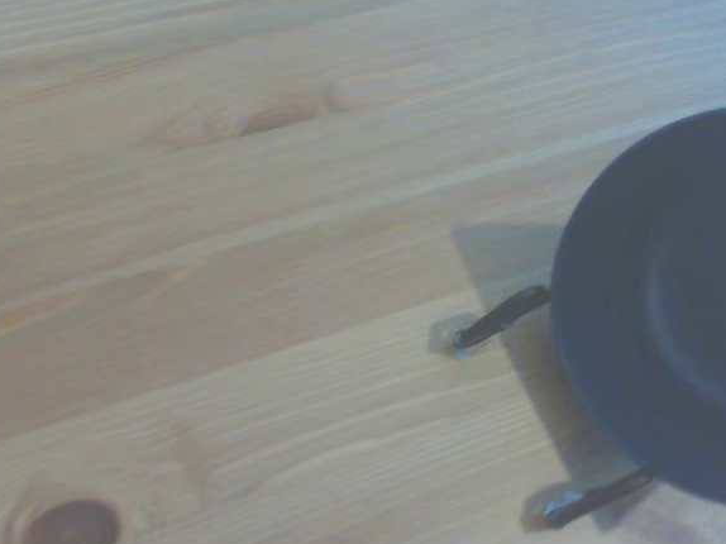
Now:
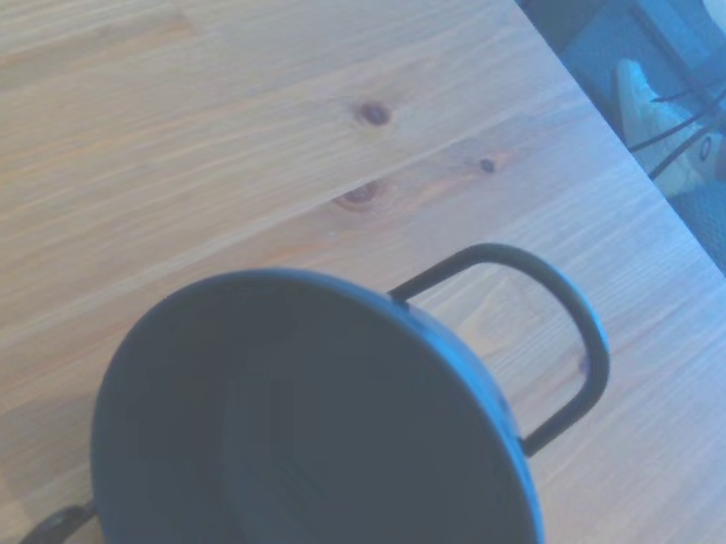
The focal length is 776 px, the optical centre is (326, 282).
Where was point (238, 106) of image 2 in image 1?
[668, 12]
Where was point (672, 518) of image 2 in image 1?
out of view
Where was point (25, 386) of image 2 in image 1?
[486, 208]
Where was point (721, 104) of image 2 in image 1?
out of view
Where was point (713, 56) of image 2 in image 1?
out of view
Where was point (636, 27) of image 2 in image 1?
out of view
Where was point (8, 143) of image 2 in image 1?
[484, 25]
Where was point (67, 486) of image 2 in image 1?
[512, 285]
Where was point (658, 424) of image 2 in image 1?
out of view
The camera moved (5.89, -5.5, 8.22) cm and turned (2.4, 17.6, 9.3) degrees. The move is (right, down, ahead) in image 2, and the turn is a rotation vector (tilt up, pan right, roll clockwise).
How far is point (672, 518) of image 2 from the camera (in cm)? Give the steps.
Match in image 1: out of view, so can't triangulate
Depth by eye ≈ 32.4 cm
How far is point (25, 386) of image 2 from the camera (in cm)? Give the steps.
Match in image 1: (486, 208)
Lens distortion: small
Corrected for the turn = (486, 208) rotated by (-2.4, -17.6, -9.3) degrees = (235, 236)
Disparity in x = 235 - 25 = 210 px
Pixels from centre = 235 - 326 = -91 px
Depth = (focal length * move right - pixels from centre * move ahead) / disparity = (776 * 5.89 - (-91) * 8.22) / 210 = (4570.64 - (-748.02)) / 210 = 5318.66 / 210 = 25.3 cm
